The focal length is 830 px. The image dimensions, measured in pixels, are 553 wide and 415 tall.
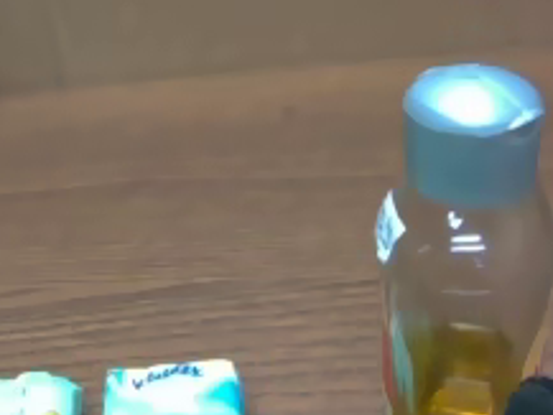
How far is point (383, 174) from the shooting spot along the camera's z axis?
19.22 inches

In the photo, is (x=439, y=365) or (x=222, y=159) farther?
(x=222, y=159)

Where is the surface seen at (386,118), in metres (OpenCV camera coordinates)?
(0.067, -0.058, 0.545)

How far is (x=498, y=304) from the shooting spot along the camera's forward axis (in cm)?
22.1

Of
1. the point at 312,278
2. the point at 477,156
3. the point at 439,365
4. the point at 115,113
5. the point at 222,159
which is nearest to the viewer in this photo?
the point at 477,156

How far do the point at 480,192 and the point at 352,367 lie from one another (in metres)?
0.168

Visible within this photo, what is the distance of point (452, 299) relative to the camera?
8.70 inches

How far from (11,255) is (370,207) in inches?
7.68

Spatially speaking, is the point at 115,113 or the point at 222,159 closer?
the point at 222,159

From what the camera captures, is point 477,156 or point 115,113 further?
point 115,113

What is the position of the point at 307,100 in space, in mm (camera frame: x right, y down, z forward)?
(19, -74, 576)

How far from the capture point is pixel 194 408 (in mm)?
306

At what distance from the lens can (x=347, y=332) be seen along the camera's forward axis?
37.9cm

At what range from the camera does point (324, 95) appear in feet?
1.895

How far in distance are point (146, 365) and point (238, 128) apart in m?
0.220

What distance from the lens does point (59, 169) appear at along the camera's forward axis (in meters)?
0.519

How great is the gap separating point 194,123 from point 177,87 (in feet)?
0.209

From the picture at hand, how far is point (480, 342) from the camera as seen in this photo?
226 millimetres

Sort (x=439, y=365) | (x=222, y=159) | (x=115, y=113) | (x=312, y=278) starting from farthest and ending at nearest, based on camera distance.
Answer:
1. (x=115, y=113)
2. (x=222, y=159)
3. (x=312, y=278)
4. (x=439, y=365)

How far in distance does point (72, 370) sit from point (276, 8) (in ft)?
1.079

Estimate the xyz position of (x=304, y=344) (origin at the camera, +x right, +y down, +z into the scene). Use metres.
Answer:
(0.010, 0.058, 0.374)

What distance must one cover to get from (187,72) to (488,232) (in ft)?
1.440

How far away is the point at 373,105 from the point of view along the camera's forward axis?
1.842ft
